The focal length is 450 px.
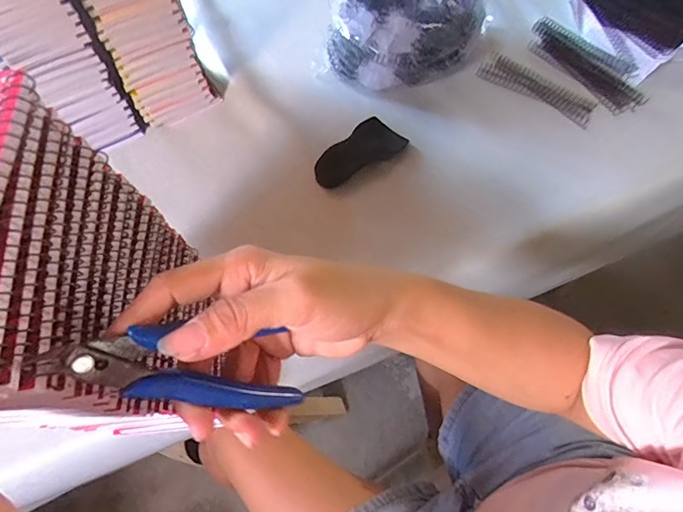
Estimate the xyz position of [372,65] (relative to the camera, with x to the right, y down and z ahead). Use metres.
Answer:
(0.039, -0.237, 0.555)

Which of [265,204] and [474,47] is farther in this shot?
[474,47]

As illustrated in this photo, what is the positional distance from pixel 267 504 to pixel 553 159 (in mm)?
502

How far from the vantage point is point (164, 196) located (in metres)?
0.533

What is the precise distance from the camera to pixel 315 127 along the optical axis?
1.900 ft

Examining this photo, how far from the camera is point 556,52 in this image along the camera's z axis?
24.01 inches

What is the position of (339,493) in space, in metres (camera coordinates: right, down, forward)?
(-0.002, 0.262, 0.491)

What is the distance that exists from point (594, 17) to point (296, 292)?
62.8 centimetres

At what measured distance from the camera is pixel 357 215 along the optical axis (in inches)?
20.01

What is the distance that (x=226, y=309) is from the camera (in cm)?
19.0

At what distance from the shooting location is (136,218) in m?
0.275

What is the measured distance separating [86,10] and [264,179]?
23.9 cm

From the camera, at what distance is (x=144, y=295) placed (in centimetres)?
19.1

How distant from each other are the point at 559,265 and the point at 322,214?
0.287 metres

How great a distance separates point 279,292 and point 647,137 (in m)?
0.542

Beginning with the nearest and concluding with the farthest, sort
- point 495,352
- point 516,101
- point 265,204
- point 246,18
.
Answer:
point 495,352, point 265,204, point 516,101, point 246,18

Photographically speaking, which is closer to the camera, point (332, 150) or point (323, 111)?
point (332, 150)

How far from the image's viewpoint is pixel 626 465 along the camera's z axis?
27.9 centimetres

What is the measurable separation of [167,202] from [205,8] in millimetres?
361

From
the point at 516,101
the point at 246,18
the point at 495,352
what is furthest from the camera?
the point at 246,18

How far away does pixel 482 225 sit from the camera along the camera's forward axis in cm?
48.9

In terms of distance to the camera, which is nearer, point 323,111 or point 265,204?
point 265,204

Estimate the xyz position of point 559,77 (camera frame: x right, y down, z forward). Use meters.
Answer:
(0.285, -0.234, 0.582)
